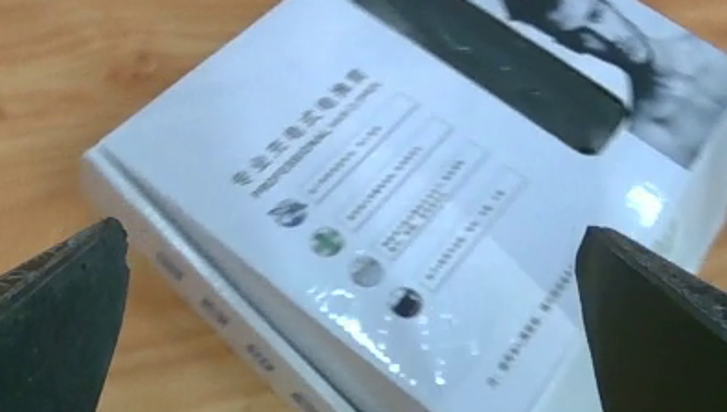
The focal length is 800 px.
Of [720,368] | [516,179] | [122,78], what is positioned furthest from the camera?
[122,78]

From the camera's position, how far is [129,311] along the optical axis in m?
0.380

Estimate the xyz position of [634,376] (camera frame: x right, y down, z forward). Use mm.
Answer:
(41, 25, 122)

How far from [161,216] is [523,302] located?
0.504 ft

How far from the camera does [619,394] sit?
0.128 metres

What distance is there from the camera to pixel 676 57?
405mm

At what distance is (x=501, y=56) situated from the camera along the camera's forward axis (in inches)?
15.27

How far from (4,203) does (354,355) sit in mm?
187

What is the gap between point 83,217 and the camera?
384mm

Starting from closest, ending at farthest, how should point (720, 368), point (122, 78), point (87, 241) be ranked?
point (720, 368) → point (87, 241) → point (122, 78)

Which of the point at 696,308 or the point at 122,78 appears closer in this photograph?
the point at 696,308

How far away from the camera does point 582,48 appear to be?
0.398m

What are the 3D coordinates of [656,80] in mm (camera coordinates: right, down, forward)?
(146, -63, 394)

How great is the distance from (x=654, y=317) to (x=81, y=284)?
0.280ft

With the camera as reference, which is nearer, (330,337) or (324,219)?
(330,337)

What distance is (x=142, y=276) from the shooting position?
387 millimetres

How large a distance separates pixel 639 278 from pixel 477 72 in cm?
27.1

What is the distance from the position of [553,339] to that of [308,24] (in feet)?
0.611

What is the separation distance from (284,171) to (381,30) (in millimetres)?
97

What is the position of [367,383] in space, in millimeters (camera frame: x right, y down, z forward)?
(1, 69, 315)

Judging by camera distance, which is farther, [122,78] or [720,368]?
[122,78]

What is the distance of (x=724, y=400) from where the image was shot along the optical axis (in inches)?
3.68

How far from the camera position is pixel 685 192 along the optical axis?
0.365 metres
